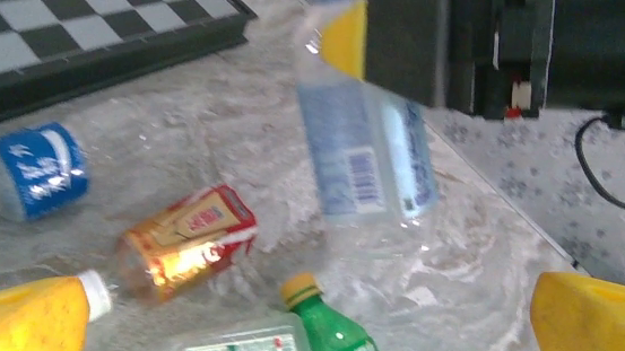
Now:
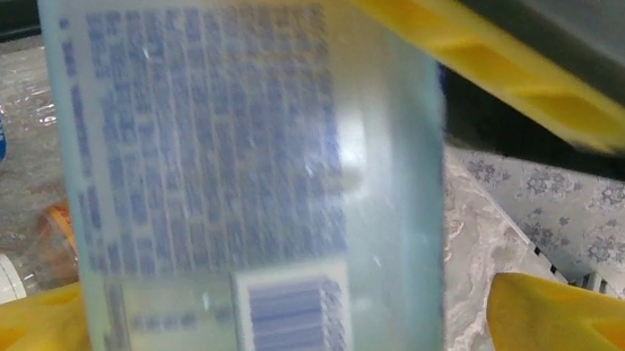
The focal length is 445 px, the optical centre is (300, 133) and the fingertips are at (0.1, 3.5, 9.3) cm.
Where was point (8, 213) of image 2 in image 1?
[90, 239]
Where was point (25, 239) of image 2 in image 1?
[105, 259]
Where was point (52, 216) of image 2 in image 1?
[128, 237]
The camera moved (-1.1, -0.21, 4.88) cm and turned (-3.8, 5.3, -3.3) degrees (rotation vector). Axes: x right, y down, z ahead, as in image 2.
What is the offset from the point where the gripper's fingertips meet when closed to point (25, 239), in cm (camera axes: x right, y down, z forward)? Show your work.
Same point in image 1: (105, 259)
Lens distortion: small
With the camera's turn undone = (105, 259) rotated by (3.8, -5.3, 3.3) degrees = (51, 220)
Shift in x = 51 - 25 = 26 px
Pixels from centre = 51 - 300 = -249 px
Depth = (focal length × move right - pixels from centre × move ahead) / shift = (445 × (-1.1) - (-249) × 4.88) / 26 = (-489.5 - (-1215.12)) / 26 = 725.62 / 26 = 27.9 cm
Right of the camera ≈ -17.5 cm
Down from the camera ≈ 6.8 cm
From the fingertips = (right, down, depth) - fingertips = (-17.5, 6.8, 27.9) - (0.1, 3.5, 9.3) = (-17.6, 3.3, 18.6) cm
Between the fingers? no
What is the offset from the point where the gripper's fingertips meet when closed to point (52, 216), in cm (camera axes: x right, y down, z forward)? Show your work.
Same point in image 1: (128, 237)
Lens distortion: small
With the camera's turn undone = (128, 237) rotated by (3.8, -5.3, 3.3) degrees = (76, 198)
Shift in x = 76 - 52 = 24 px
Pixels from centre = 76 - 300 = -224 px
Depth = (focal length × move right - pixels from centre × move ahead) / shift = (445 × (-1.1) - (-224) × 4.88) / 24 = (-489.5 - (-1093.12)) / 24 = 603.62 / 24 = 25.2 cm
Right of the camera ≈ -14.2 cm
Down from the camera ≈ 4.7 cm
From the fingertips = (right, down, depth) - fingertips = (-14.2, 4.7, 25.2) - (0.1, 3.5, 9.3) = (-14.3, 1.2, 15.9) cm
Between the fingers? no
